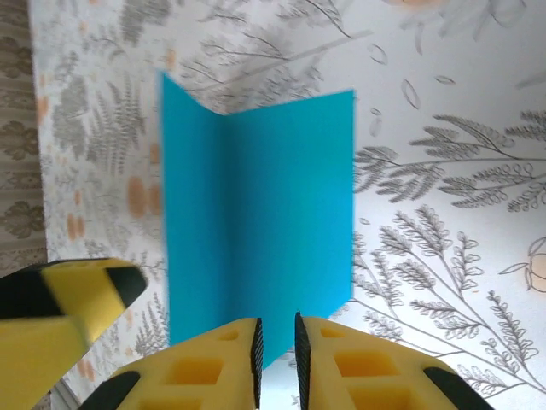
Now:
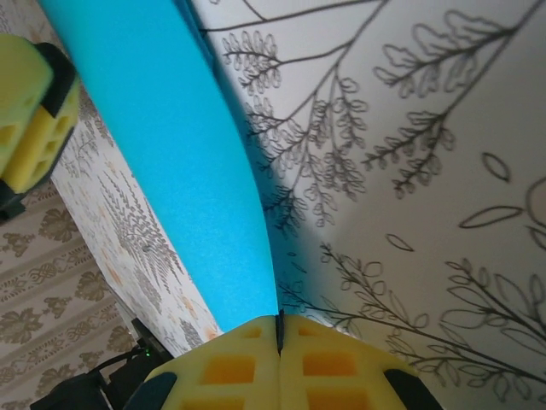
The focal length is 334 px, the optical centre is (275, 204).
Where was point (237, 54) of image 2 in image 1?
[374, 321]
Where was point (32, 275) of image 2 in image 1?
out of view
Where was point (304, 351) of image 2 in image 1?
on the gripper
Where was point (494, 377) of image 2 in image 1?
out of view
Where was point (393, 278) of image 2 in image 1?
out of view
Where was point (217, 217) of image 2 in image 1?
hidden
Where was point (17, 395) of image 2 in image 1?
out of view
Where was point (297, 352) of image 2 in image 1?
on the gripper
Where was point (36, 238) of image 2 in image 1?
out of view
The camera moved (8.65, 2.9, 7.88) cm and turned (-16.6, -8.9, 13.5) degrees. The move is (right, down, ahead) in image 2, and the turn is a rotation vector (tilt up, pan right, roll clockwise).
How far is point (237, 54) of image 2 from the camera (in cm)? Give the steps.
Same point in image 1: (374, 321)
Lens distortion: small
Without the rotation = (374, 321) rotated by (16.6, 8.9, -13.5) degrees = (441, 192)
Shift in x = 441 - 237 = 204 px
Pixels from centre = 441 - 275 = 166 px
Depth = (focal length * move right - pixels from centre * move ahead) / shift = (334 * 8.65 - 166 * 7.88) / 204 = (2889.1 - 1308.08) / 204 = 1581.02 / 204 = 7.8 cm
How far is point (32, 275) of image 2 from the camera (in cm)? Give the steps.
Same point in image 1: out of view, so can't triangulate
Estimated depth ~ 61.0 cm
